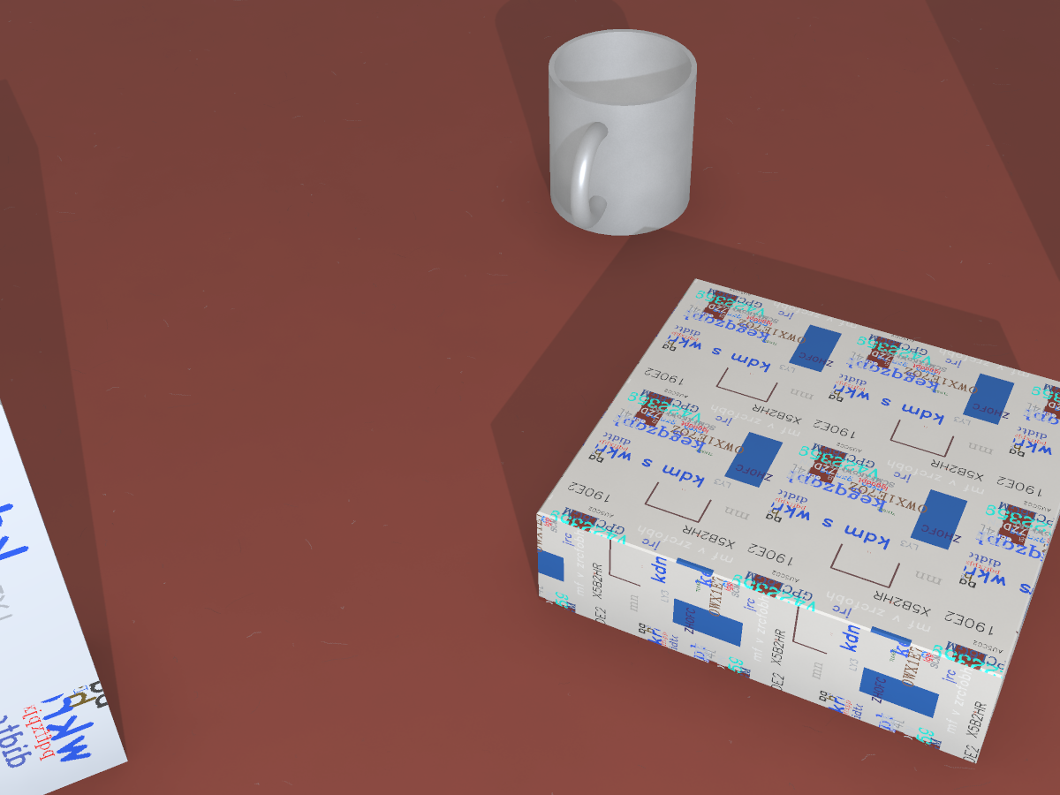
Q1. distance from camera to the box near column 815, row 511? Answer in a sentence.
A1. Relative to the camera, the box near column 815, row 511 sits at a depth of 612 mm.

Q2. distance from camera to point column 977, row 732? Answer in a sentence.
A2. Relative to the camera, point column 977, row 732 sits at a depth of 576 mm.

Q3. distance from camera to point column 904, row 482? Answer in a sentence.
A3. Relative to the camera, point column 904, row 482 sits at a depth of 623 mm.

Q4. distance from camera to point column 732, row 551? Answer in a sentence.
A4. Relative to the camera, point column 732, row 551 sits at a depth of 598 mm.

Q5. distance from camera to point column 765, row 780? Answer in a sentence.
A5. Relative to the camera, point column 765, row 780 sits at a depth of 585 mm.

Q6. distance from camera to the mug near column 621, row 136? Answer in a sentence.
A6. Relative to the camera, the mug near column 621, row 136 sits at a depth of 801 mm.

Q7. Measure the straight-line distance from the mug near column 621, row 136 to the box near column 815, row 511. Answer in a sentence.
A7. The real-world distance between the mug near column 621, row 136 and the box near column 815, row 511 is approximately 272 mm.

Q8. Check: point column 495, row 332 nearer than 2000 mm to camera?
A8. Yes.

